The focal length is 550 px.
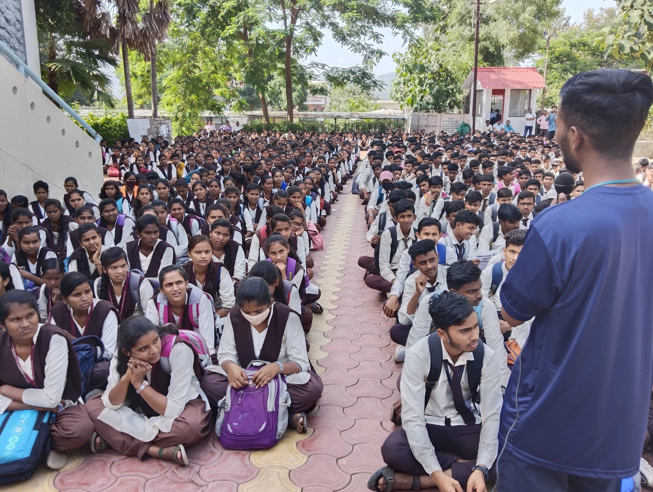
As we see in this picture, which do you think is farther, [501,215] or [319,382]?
[501,215]

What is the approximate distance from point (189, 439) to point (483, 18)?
2859 centimetres

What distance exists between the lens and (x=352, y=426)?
341 cm

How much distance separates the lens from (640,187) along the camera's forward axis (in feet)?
4.50

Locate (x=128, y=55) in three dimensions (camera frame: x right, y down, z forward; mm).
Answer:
(-6076, -5831, 16845)

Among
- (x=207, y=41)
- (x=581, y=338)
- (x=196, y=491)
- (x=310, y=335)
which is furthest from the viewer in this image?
(x=207, y=41)

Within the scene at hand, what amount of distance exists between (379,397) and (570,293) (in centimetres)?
256

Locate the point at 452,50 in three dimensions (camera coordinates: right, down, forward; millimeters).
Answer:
(6311, -9799, 27536)

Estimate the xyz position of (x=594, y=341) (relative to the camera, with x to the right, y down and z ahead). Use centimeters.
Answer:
(67, 24, 137)

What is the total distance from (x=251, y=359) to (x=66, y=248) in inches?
127

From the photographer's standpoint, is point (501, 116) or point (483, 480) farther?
point (501, 116)

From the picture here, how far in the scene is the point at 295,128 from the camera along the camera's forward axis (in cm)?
2468

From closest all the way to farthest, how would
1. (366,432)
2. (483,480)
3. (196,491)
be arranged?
1. (483,480)
2. (196,491)
3. (366,432)

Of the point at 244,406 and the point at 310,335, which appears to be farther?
the point at 310,335

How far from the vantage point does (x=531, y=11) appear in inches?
1011

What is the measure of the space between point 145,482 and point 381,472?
4.06ft

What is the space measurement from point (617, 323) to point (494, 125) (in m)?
22.6

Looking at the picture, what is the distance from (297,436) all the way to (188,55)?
21.9m

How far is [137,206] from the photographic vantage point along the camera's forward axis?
6.87 m

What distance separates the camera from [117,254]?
3.89 meters

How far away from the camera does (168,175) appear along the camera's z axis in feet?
33.2

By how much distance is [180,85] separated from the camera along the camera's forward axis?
22.6m

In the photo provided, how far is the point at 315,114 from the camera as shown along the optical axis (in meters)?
30.5
